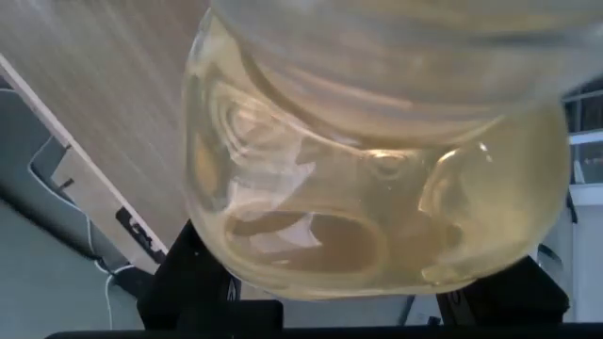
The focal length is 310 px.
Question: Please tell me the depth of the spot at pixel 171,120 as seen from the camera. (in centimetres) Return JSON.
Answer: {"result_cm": 40.4}

